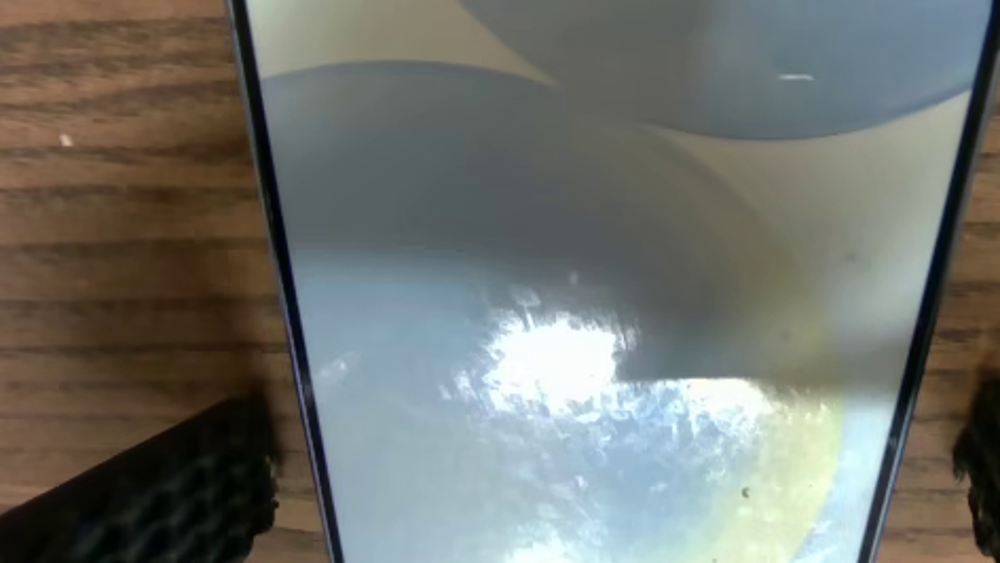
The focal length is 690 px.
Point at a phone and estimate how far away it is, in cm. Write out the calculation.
Pixel: (622, 102)
Edges: (271, 229), (956, 229)
Size in the image = 956 - 271 = 685 px
Physical size ≈ 8.3 cm
Distance = focal length · physical size / size in the image = 690 · 8.3 / 685 = 8.4 cm
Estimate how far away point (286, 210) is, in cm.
8.3
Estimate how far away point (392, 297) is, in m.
0.087
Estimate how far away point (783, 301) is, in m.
0.087
